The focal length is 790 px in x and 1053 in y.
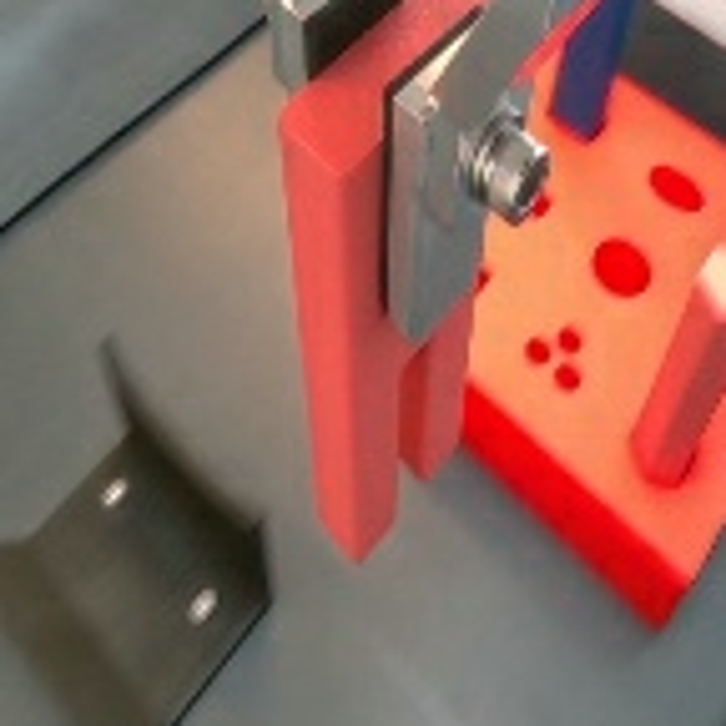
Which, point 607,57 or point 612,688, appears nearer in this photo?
point 612,688

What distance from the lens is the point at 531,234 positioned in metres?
0.488

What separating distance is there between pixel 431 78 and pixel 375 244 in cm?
2.6

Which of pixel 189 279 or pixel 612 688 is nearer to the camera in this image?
pixel 612 688

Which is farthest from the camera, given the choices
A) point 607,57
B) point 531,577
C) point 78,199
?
point 78,199

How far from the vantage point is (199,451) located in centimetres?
47.3

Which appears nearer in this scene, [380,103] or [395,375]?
[380,103]

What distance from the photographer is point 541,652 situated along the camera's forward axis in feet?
1.383

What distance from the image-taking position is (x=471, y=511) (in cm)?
45.9

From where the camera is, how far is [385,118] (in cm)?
12.4

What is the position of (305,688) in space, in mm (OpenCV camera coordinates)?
(-31, 129, 410)

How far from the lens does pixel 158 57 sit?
0.604 metres

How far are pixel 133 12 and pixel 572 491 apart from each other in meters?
0.416

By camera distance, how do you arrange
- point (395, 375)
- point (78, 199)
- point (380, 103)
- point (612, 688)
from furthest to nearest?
point (78, 199)
point (612, 688)
point (395, 375)
point (380, 103)

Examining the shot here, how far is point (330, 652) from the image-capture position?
419mm

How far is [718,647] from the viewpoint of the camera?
425mm

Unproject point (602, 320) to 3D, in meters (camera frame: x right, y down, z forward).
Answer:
(0.139, -0.018, 0.460)

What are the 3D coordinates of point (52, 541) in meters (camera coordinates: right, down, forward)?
(-0.174, 0.076, 0.436)

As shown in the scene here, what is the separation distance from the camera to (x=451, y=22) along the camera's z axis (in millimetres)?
133

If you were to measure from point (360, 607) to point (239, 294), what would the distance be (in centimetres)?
18.4

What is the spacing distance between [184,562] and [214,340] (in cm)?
12.1

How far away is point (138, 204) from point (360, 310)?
0.455 m

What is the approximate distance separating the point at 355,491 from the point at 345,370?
0.035 meters
